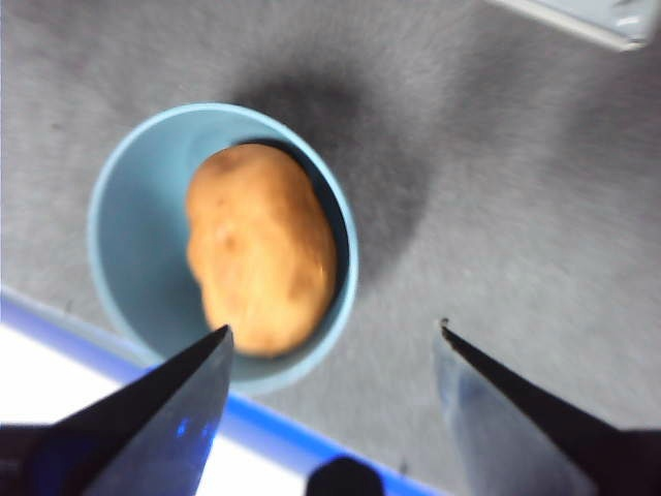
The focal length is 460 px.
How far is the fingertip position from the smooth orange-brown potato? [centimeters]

Around 7.0 cm

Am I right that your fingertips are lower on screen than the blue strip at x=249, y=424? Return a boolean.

False

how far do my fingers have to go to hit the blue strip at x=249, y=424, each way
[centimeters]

Left by 5.3 cm, down by 12.8 cm, forward by 10.7 cm

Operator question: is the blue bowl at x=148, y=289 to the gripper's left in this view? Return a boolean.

True

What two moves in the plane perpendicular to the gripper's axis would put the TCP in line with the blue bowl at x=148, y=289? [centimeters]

Left by 9.3 cm, down by 3.0 cm

